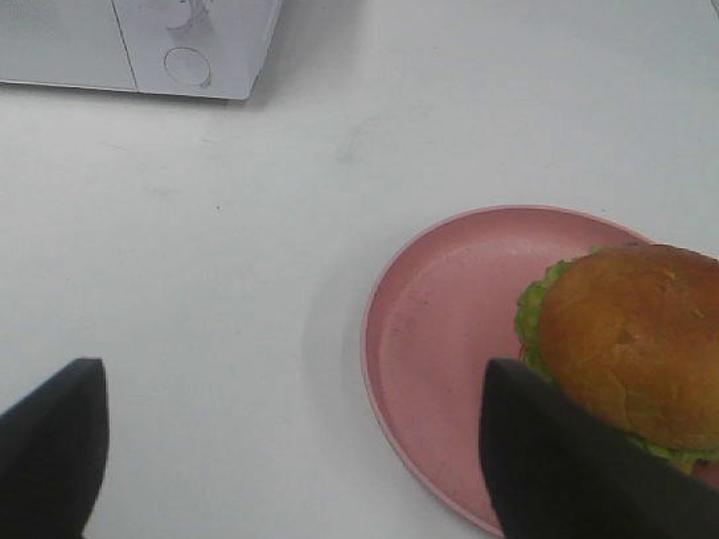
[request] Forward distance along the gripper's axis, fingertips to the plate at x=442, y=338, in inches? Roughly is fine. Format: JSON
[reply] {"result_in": 9}
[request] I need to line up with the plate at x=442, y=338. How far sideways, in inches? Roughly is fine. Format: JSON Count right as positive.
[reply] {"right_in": 4}
